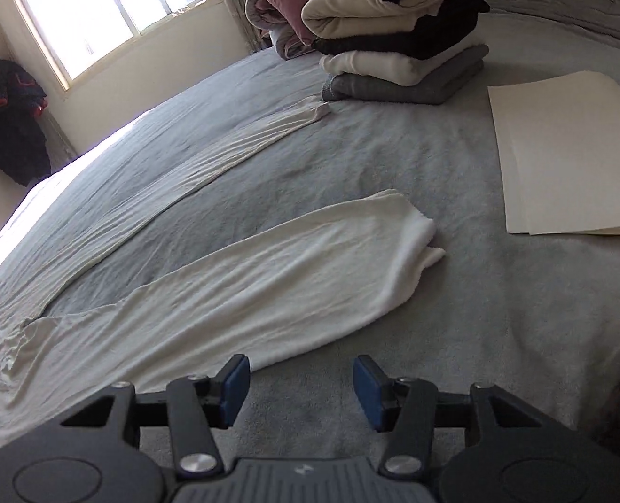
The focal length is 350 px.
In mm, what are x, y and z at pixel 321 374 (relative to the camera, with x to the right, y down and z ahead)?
(6, 58, 157)

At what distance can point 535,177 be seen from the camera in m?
0.193

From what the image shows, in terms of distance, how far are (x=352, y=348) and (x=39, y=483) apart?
0.468 ft

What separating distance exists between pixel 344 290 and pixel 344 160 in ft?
0.499

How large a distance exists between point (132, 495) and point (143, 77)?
2.796m

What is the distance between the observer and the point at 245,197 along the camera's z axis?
1.060ft

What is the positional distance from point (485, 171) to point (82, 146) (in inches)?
116.67

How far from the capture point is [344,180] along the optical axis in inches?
10.73

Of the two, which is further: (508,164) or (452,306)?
(508,164)

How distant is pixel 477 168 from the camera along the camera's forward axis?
22.6 cm

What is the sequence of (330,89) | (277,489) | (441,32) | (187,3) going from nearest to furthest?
1. (277,489)
2. (441,32)
3. (330,89)
4. (187,3)

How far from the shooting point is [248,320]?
0.660ft

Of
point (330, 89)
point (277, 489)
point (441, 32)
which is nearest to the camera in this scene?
point (277, 489)

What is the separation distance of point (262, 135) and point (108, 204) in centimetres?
30.1

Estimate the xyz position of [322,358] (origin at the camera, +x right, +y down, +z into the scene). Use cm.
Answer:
(0.6, 5.2, 16.4)

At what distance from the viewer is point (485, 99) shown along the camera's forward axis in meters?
0.309

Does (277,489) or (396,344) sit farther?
(396,344)

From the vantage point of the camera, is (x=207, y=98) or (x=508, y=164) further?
(x=207, y=98)

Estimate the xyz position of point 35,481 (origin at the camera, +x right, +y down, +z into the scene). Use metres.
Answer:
(-0.049, 0.040, 0.037)

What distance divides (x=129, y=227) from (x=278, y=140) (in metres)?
0.219

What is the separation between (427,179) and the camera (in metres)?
0.241

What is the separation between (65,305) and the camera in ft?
1.081

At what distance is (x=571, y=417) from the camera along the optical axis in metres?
0.095
